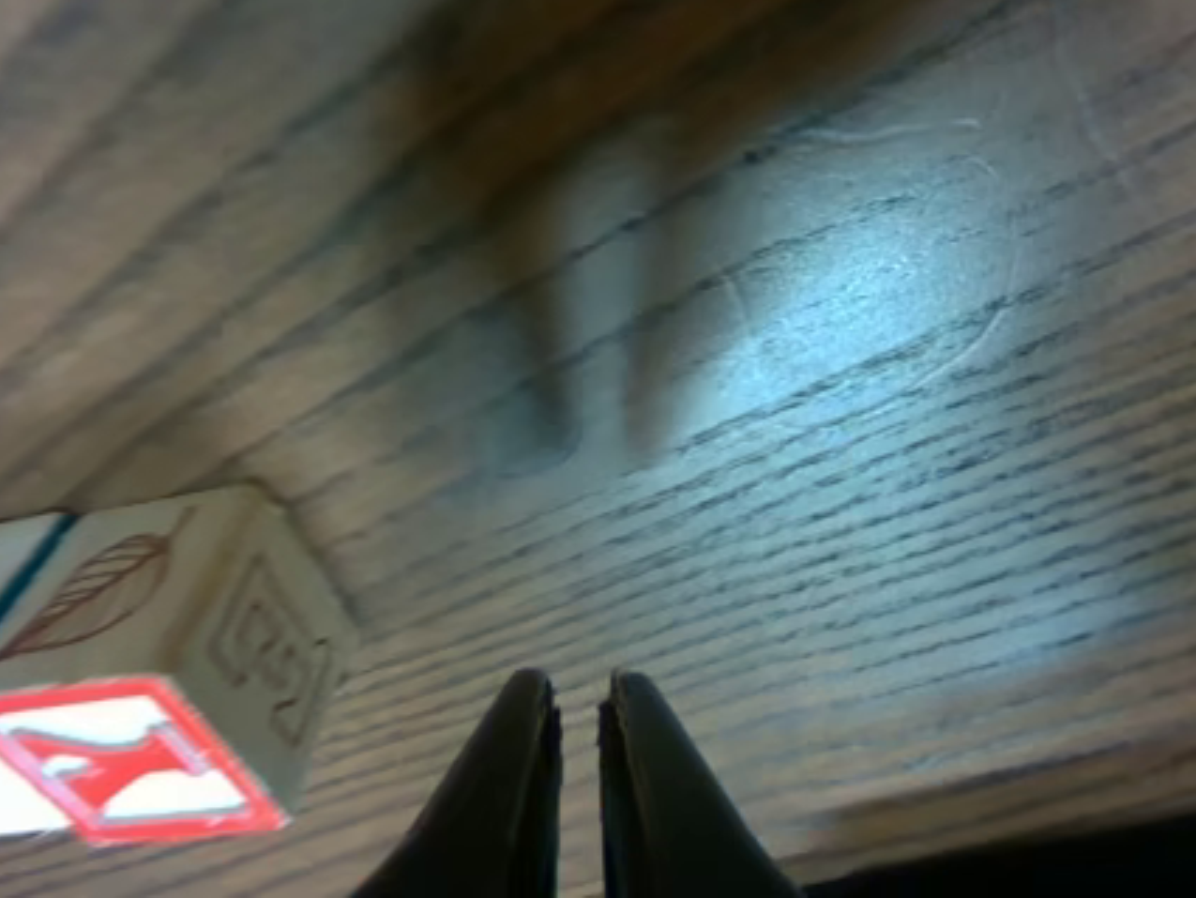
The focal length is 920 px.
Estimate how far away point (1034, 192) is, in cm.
8.6
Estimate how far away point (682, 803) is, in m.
0.07
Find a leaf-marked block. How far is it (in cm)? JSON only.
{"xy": [147, 685], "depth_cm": 9.5}
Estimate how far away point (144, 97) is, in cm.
8.8
